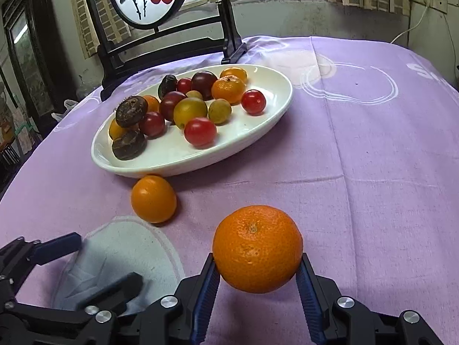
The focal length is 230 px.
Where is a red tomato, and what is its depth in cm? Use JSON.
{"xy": [200, 130], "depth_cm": 20.4}
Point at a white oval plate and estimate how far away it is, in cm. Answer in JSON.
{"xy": [168, 155], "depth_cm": 22.3}
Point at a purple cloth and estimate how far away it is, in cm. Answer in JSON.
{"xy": [409, 205], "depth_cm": 15.4}
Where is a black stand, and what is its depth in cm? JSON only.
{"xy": [116, 70], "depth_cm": 44.9}
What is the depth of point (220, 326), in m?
0.124
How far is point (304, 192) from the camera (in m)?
0.180
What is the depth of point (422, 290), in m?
0.113
